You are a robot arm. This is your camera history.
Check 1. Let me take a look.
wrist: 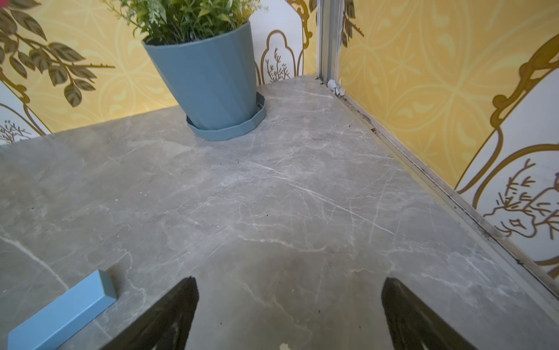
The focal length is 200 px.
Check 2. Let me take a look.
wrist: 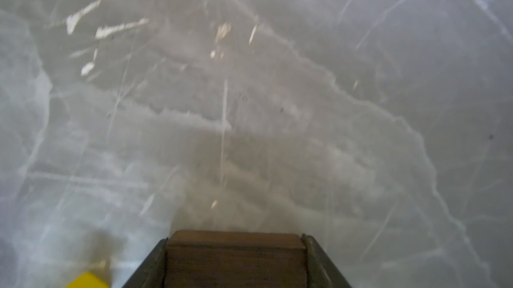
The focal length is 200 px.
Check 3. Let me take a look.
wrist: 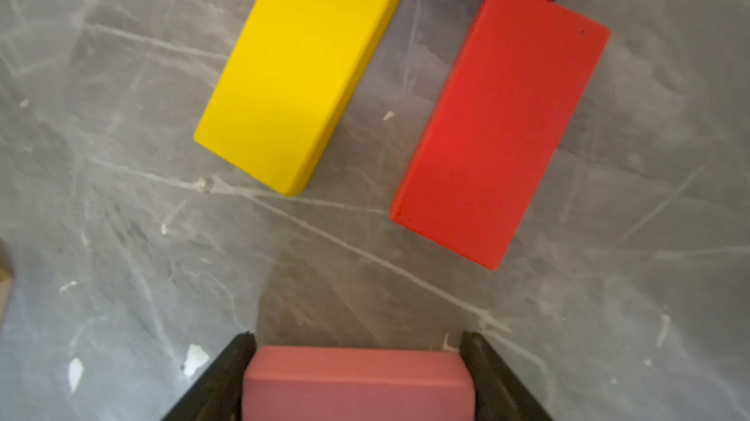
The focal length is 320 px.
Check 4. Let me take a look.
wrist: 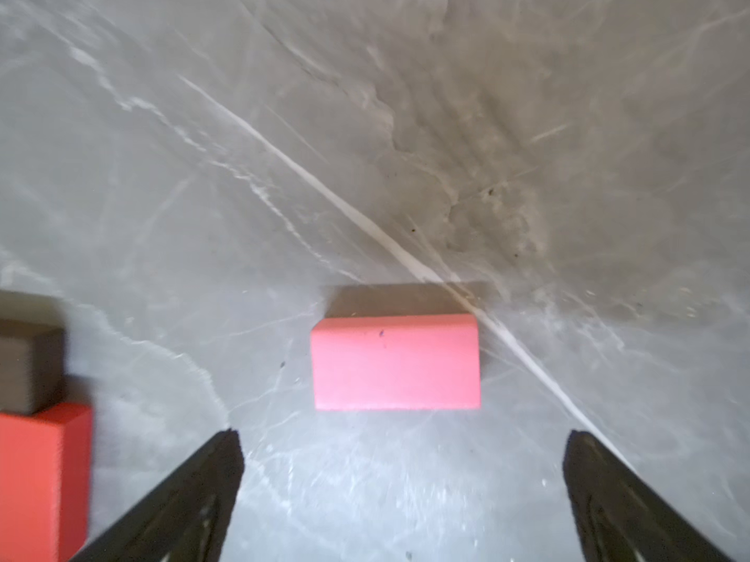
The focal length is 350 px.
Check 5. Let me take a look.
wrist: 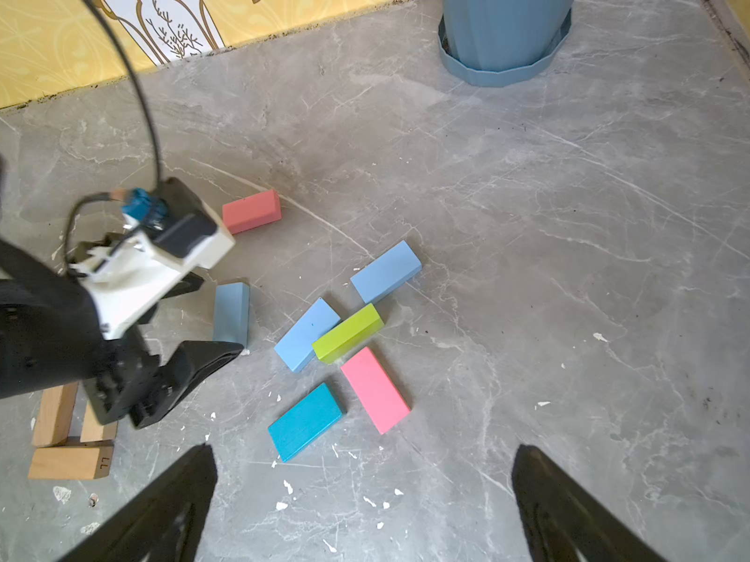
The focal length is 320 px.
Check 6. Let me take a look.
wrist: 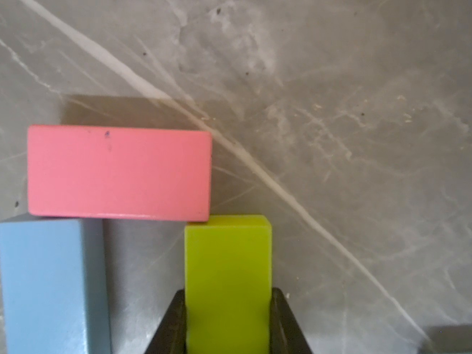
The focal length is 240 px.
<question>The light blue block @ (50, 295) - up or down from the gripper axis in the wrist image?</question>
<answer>up</answer>
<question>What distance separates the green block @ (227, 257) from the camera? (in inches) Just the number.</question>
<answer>3.1</answer>
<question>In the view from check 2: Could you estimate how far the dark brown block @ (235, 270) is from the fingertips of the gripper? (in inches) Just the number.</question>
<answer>0.8</answer>
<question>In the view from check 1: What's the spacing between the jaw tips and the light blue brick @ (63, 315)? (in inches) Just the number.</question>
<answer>7.6</answer>
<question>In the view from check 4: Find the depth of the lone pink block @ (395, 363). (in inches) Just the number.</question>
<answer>4.9</answer>
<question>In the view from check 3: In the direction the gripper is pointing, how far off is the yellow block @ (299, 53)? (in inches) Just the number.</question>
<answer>0.5</answer>
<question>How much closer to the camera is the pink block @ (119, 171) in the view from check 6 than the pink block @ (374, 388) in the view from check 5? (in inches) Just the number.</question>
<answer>6.9</answer>
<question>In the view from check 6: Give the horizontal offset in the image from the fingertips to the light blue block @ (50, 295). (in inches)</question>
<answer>2.3 left</answer>
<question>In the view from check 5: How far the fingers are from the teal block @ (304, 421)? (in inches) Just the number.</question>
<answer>6.9</answer>
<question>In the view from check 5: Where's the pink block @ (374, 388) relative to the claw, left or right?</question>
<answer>right</answer>
